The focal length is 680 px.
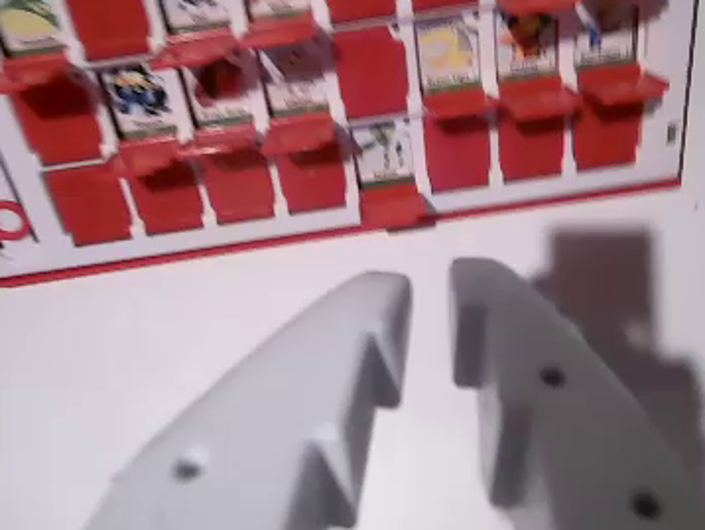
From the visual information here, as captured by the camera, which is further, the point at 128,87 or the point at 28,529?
the point at 28,529

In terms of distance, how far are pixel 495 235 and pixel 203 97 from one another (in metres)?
0.139

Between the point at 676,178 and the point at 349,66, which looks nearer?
the point at 349,66

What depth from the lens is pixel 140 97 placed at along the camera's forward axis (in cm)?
26.6

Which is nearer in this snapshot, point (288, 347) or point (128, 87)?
point (288, 347)

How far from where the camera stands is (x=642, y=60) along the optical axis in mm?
262

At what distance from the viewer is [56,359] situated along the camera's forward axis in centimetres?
30.6

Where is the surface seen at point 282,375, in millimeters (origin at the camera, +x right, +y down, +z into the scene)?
(-8, 12, 79)

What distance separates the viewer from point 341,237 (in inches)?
12.06

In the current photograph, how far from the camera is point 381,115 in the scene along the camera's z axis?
0.271m

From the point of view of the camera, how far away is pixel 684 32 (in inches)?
10.02

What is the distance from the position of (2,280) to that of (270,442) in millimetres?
279

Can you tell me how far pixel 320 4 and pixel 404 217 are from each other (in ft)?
0.311

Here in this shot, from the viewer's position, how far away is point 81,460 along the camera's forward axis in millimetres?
297

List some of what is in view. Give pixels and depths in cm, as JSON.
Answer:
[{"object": "red game board", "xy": [327, 54], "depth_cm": 25.7}]

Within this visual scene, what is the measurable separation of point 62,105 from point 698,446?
0.286m

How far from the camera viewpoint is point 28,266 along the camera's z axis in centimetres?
30.3

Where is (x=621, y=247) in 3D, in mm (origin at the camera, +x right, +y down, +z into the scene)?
(118, -8, 298)
